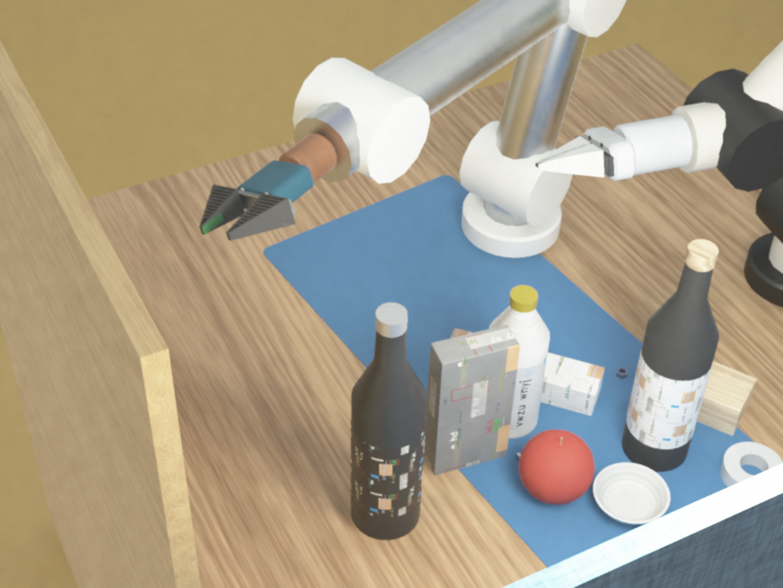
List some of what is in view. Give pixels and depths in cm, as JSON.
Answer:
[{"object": "bowl", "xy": [631, 493], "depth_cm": 143.1}]

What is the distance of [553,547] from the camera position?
4.528 feet

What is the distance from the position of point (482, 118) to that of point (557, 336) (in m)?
0.475

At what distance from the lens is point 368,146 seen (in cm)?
135.1

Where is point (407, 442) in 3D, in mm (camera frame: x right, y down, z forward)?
(16, 147, 1282)

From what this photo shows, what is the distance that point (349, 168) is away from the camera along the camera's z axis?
1362 millimetres

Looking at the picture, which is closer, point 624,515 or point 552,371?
point 624,515

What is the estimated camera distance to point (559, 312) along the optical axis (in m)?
1.648

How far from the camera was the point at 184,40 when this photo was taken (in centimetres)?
331.8

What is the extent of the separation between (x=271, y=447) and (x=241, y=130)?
1673 mm

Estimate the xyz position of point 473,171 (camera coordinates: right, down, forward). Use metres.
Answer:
(0.107, -0.160, 1.687)

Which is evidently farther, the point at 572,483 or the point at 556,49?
the point at 556,49

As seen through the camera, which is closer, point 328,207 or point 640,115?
point 328,207

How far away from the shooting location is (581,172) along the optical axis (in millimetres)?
1390

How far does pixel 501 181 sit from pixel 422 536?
50.1 centimetres

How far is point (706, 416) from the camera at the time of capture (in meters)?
1.504

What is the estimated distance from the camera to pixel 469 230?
1732mm

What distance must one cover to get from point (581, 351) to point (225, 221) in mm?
521
